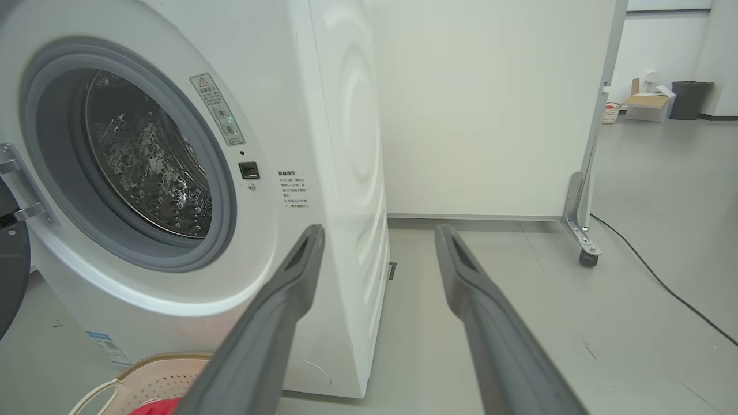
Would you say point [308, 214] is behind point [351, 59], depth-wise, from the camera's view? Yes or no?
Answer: No
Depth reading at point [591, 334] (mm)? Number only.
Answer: 623
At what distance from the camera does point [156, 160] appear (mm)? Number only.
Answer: 497
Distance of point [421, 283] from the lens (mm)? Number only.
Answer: 838
